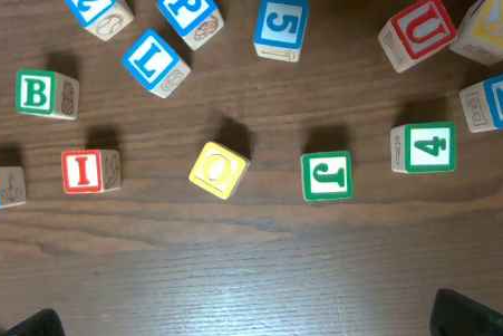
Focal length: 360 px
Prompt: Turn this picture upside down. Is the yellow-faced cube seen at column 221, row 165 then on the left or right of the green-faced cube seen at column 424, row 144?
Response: Right

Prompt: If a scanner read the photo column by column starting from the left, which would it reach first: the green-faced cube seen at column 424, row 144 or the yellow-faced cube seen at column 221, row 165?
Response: The yellow-faced cube

